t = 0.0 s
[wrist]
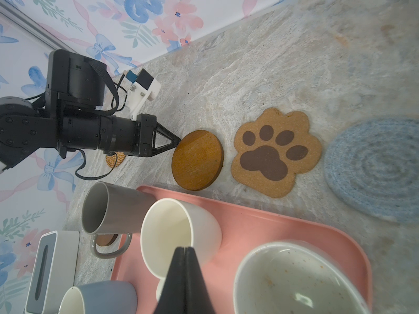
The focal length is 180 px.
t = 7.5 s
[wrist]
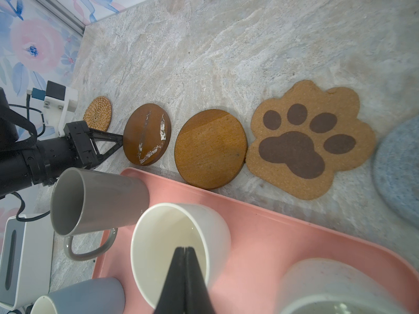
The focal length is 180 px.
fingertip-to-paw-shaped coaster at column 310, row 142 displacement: Right by 0.141 m, up by 0.014 m, forward by 0.116 m
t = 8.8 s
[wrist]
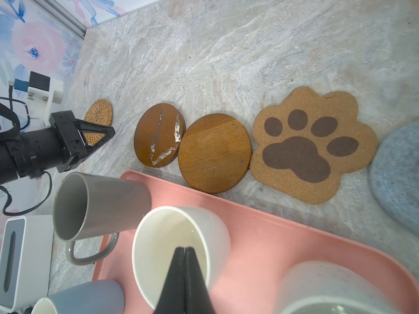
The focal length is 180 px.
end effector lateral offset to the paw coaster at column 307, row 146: Right by 0.142 m
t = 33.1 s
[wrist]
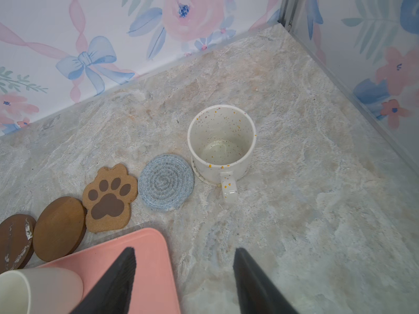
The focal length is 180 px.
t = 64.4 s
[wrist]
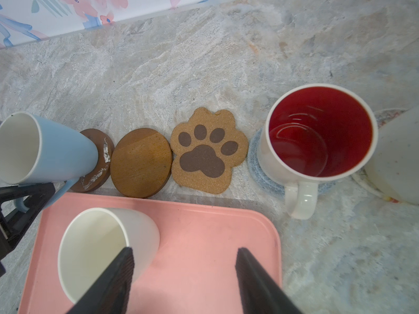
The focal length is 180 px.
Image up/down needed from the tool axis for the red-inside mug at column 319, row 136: Up
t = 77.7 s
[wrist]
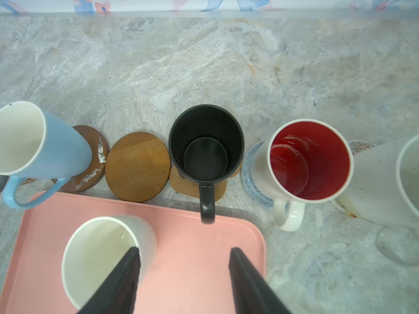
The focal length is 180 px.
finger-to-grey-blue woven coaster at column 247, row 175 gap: 0.201 m
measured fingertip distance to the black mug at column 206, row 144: 0.203 m
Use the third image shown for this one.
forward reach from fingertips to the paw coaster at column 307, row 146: 0.119 m
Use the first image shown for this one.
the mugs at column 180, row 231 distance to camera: 0.275 m
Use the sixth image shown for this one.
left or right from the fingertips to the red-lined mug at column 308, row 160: Right
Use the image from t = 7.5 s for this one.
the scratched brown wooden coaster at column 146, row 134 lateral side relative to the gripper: Left
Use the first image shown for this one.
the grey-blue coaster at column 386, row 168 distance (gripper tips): 0.233 m
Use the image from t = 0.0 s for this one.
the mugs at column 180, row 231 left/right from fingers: Left by 0.004 m
